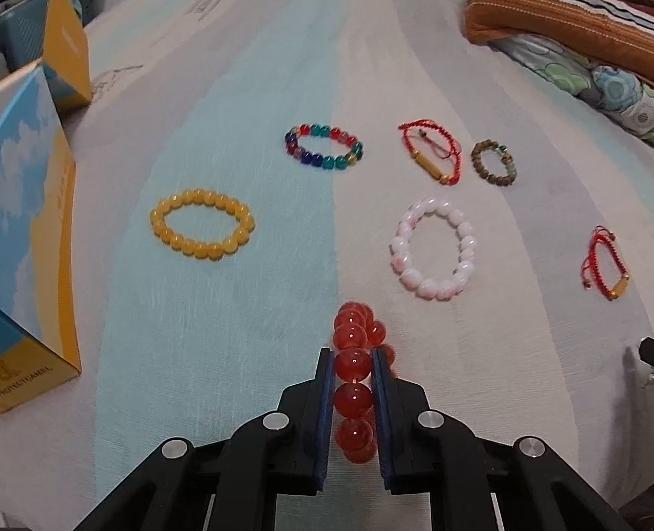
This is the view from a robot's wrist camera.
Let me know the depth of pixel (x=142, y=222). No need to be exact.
Maybe 8 in.
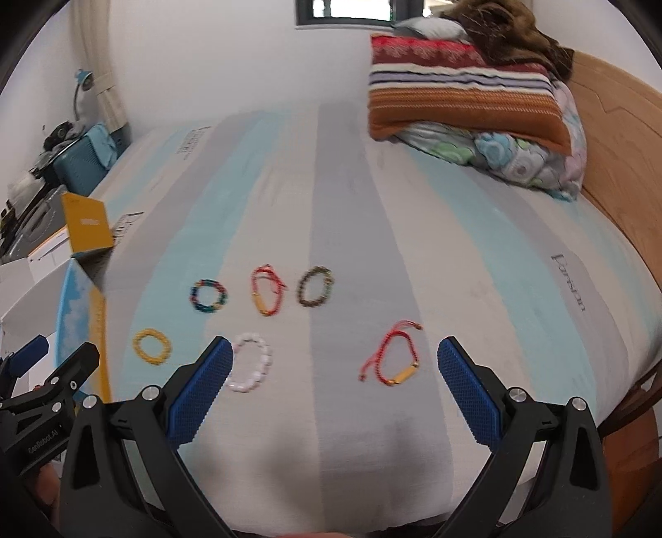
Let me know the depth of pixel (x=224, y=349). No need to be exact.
Maybe 4 in.
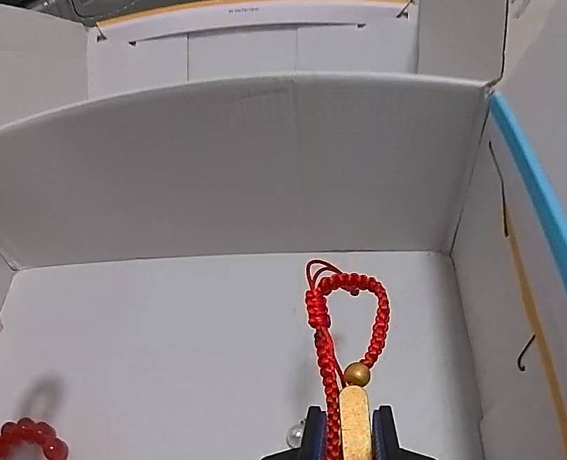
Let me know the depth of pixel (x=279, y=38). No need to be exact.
Maybe 16 in.
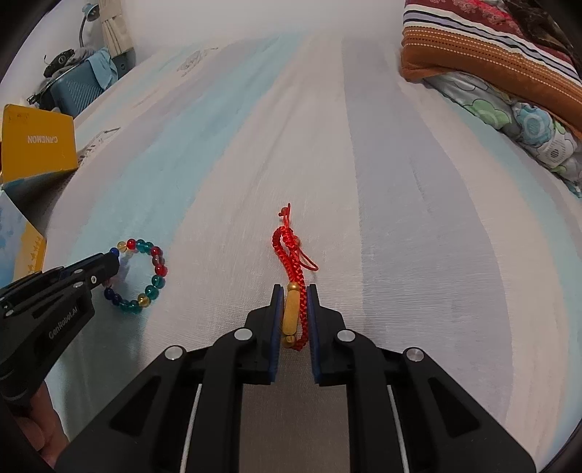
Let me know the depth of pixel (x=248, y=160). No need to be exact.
Maybe 9 in.
